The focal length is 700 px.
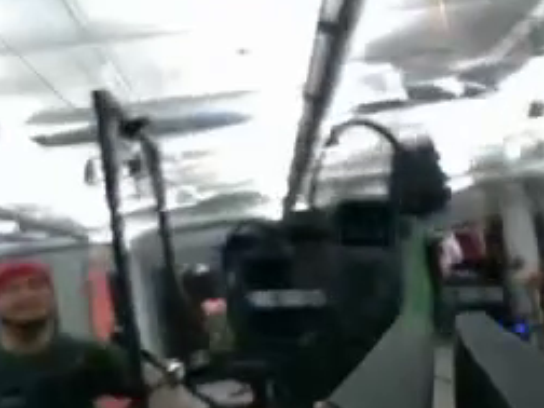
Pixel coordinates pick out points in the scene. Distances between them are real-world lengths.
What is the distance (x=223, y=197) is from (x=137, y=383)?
2477 mm

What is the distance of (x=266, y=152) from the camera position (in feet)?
15.473

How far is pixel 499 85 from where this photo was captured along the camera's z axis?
465.5 cm

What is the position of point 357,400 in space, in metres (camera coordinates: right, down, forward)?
(0.009, 0.021, 0.074)

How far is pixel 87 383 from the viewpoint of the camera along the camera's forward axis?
2.233 meters

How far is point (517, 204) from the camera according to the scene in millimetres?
4629

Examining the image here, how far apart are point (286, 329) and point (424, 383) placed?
0.340m

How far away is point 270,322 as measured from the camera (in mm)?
414

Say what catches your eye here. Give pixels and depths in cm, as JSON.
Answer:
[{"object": "thin green stem", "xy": [417, 290], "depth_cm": 39.1}]

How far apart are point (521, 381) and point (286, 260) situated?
0.358m

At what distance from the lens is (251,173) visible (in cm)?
469.2

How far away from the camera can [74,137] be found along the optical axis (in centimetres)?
466.7

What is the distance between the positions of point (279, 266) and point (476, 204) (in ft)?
14.888

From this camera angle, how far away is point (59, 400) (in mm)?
2186

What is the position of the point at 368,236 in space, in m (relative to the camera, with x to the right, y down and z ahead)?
(0.067, 0.022, 0.475)
